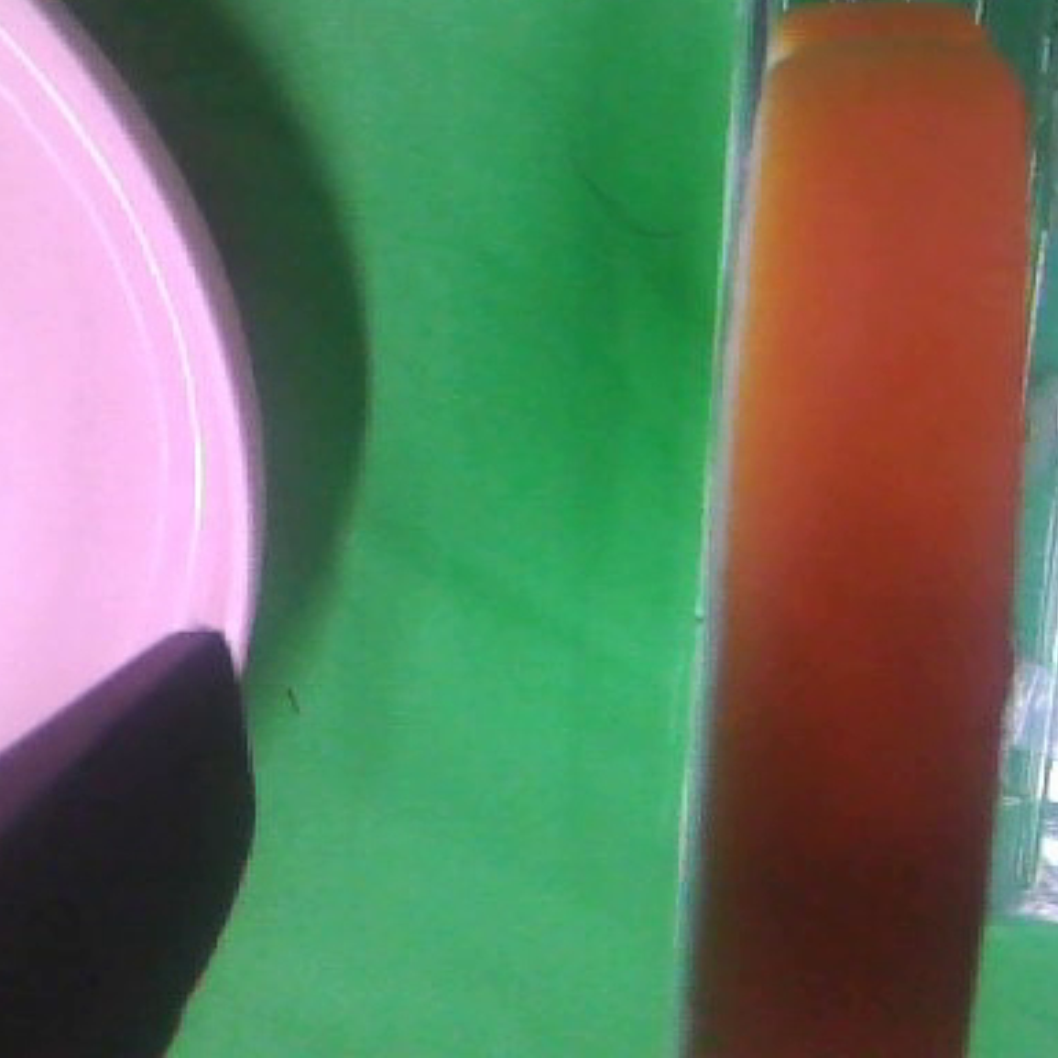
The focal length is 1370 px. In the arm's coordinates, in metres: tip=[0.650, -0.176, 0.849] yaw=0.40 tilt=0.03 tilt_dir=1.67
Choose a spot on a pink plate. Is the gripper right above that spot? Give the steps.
Pink plate: at (48, 496)
Where the gripper would land: (720, 707)
Error right in the image ≈ -0.099 m
Error up in the image ≈ -0.023 m (measured parallel to the ground, though from here the point appears above the landing spot)
Image right, in the arm's axes = (cos(yaw), sin(yaw)) = (cos(0.40), sin(0.40)) = (0.921, 0.389)
Image up, in the arm's axes = (-sin(yaw), cos(yaw)) = (-0.389, 0.921)
Move = error right × image right + error up × image up = -0.099 × (0.921, 0.389) + (-0.023) × (-0.389, 0.921) = (-0.082, -0.060) m
Target = tip + move = (0.650, -0.176) + (-0.082, -0.060) = (0.568, -0.236) m
Distance to move = √((-0.082)² + (-0.060)²) = 0.102 m
Lined up (within 0.02 m)? 0.102 ≥ 0.02, so no
